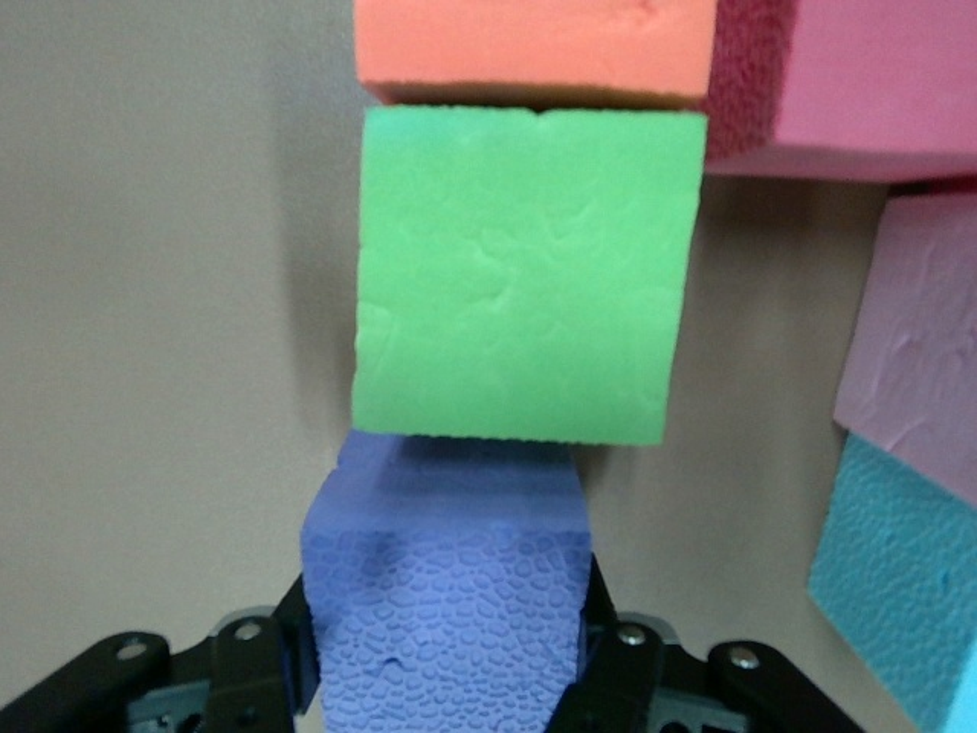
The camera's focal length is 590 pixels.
Along the gripper frame's vertical axis, how far is the green block at (524,235) from where the gripper points in centimeters? Round it. Don't use digits. Nine centimetres up
Along the gripper frame's vertical axis, how far is the light blue block at (893,576) from where the gripper points in centimeters? Round it. Don't use digits. One centimetre up
Along the gripper frame's vertical axis, how far is the pink block at (907,396) from where the gripper points in centimeters? Round it. Don't use digits. Six centimetres up
Along the gripper frame's vertical axis, how far is the purple block at (446,548) from where the gripper points in centimeters? Round it. Don't use digits. Three centimetres up
Along the gripper frame's vertical axis, how far is the orange block at (538,54) from where the gripper points in centimeters? Round it. Don't use digits. Twelve centimetres up
Let me know the depth of the light blue block at (893,576). Use centimeters. Round it. Don't use digits. Fifteen centimetres
